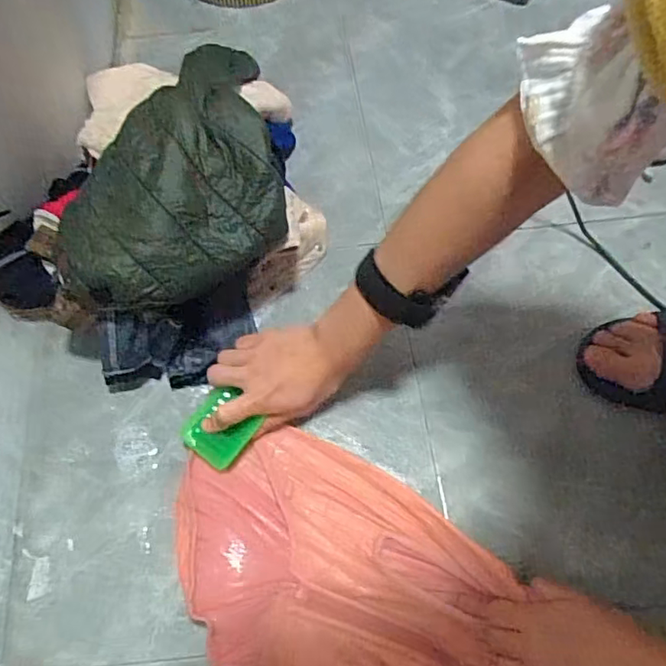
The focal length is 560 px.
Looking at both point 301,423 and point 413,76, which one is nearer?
point 301,423

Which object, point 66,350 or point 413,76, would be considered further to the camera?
point 413,76

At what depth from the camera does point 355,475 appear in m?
0.53

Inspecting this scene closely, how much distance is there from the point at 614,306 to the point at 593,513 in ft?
0.72

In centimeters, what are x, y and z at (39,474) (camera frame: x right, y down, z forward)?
(-28.1, 13.5, 51.6)

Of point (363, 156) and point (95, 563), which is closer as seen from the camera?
point (95, 563)

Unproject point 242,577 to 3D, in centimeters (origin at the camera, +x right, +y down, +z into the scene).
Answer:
(-7.7, 20.6, 46.1)

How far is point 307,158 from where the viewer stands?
27.97 inches

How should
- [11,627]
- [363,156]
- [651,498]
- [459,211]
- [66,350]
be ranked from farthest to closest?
[363,156], [66,350], [651,498], [11,627], [459,211]

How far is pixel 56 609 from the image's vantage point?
46.5 cm

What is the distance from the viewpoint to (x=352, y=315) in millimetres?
470

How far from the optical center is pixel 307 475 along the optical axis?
1.717 ft

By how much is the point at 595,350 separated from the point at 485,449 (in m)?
0.15

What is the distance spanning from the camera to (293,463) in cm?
52.7

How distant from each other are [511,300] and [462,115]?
0.896 ft

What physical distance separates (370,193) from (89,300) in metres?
0.36

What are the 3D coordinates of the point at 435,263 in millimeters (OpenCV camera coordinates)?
(73, -50, 414)

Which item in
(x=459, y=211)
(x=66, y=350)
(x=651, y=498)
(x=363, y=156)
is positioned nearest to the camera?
(x=459, y=211)

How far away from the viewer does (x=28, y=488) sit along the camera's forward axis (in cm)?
50.8

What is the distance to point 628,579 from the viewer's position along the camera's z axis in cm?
49.4

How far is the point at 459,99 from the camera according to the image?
75.8cm

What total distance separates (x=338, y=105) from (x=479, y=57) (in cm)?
20.9

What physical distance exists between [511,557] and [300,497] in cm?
19.4
